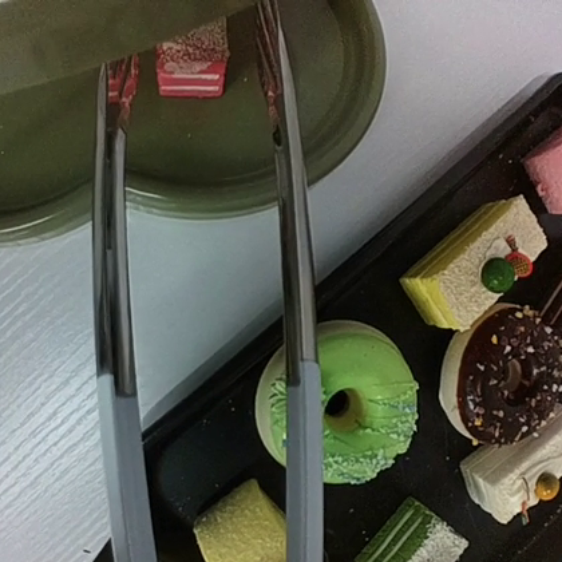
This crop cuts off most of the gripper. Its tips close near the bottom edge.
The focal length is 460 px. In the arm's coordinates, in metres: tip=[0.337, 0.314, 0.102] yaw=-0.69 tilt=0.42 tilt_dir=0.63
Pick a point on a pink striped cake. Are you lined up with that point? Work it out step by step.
Pink striped cake: at (193, 60)
Where the gripper would land: (197, 428)
Gap right in the picture ≈ -0.002 m
Gap up in the picture ≈ 0.147 m
Picture right, in the arm's axes = (cos(yaw), sin(yaw)) = (cos(-0.69), sin(-0.69)) = (0.771, -0.637)
Picture up, in the arm's axes = (-sin(yaw), cos(yaw)) = (0.637, 0.771)
Move = gap right * picture right + gap up * picture up = -0.002 * (0.771, -0.637) + 0.147 * (0.637, 0.771) = (0.092, 0.115) m
Goal = tip + move = (0.337, 0.314) + (0.092, 0.115) = (0.429, 0.429) m
Distance to move = sqrt(0.092^2 + 0.115^2) = 0.147 m
Lined up (within 0.02 m)? 0.147 >= 0.02, so no
